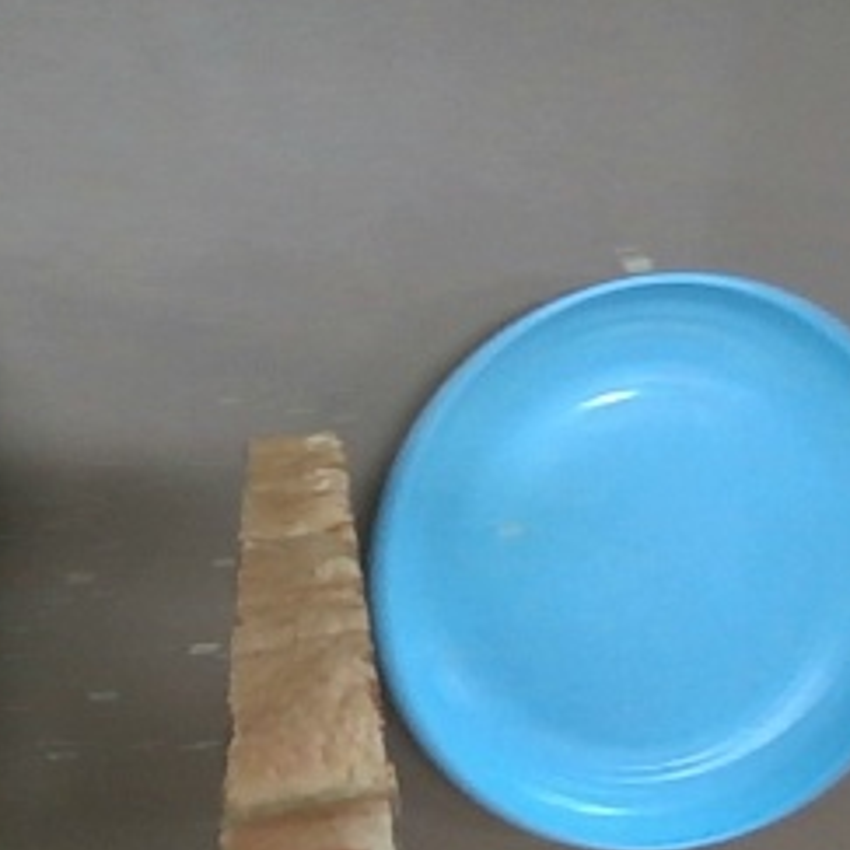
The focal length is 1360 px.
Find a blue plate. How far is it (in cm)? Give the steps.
Position in the image: (659, 568)
Opposite edges: (591, 287), (729, 837)
Size in the image = √((729 - 591)² + (837 - 287)²) = 567 px
Physical size ≈ 19.9 cm
Distance = focal length × physical size / size in the image = 1360 × 19.9 / 567 = 47.7 cm
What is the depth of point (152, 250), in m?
0.43
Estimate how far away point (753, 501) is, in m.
0.48
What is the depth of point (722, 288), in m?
0.45
